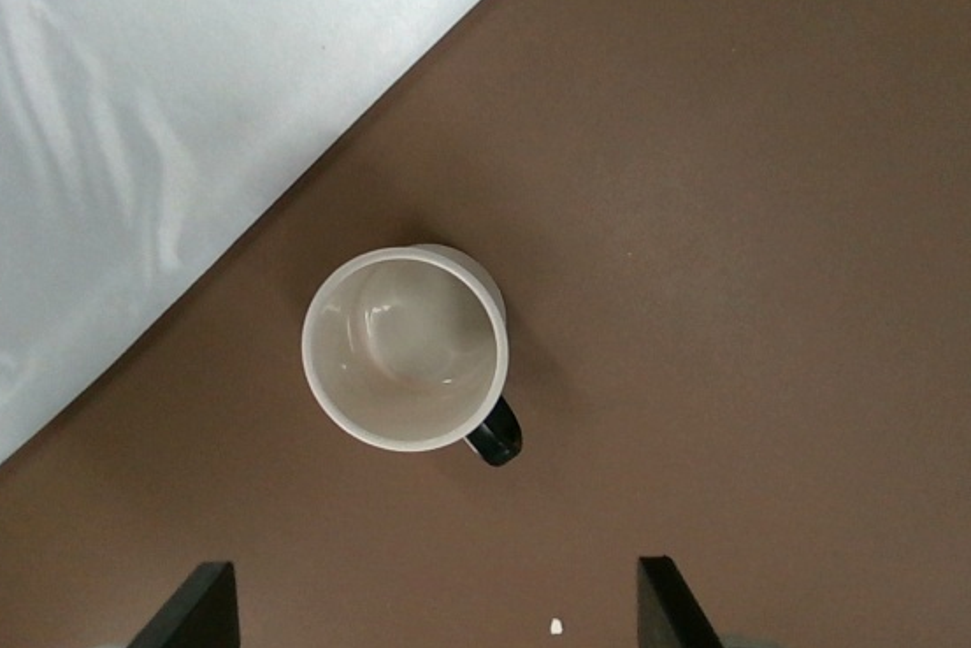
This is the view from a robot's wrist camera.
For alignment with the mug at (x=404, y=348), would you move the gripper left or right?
left
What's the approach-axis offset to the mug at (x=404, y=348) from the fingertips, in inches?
9.4 inches
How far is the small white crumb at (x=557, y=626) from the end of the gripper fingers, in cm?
29.7 centimeters
